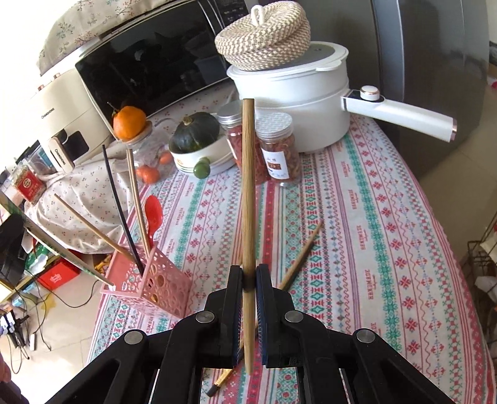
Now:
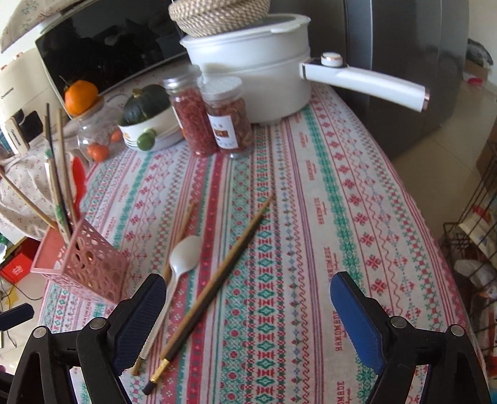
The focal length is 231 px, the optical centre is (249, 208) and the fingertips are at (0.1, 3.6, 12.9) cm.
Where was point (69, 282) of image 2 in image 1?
[141, 302]
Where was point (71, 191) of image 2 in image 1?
[144, 224]
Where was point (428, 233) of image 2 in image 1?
[451, 256]
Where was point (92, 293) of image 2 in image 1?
[161, 310]
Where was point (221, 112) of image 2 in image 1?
[274, 148]
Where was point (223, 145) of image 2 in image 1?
[275, 175]
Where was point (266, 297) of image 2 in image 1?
[317, 312]
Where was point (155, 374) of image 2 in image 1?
[220, 379]
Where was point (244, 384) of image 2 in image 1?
[297, 383]
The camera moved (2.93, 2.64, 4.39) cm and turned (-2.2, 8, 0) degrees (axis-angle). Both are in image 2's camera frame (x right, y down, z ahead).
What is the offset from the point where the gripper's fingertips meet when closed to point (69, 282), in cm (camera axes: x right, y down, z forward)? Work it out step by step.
Same point in image 1: (141, 302)
Lens distortion: too large to triangulate
Estimated depth ≈ 18.0 cm
Right of the camera ≈ -19.4 cm
Down from the camera ≈ 7.8 cm
From the fingertips = (right, down, depth) − fingertips = (-19.4, 7.8, 18.0) − (0.1, 3.6, 12.9) = (-19.5, 4.2, 5.1) cm
Is that point where the fingertips would close? no
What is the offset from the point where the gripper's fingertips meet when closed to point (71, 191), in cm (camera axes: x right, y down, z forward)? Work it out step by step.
Same point in image 1: (144, 224)
Lens distortion: too large to triangulate
Estimated depth ≈ 18.9 cm
Right of the camera ≈ -18.9 cm
Down from the camera ≈ -1.8 cm
From the fingertips = (right, down, depth) − fingertips = (-18.9, -1.8, 18.9) − (0.1, 3.6, 12.9) = (-19.0, -5.4, 6.0) cm
Is that point where the fingertips would close? no
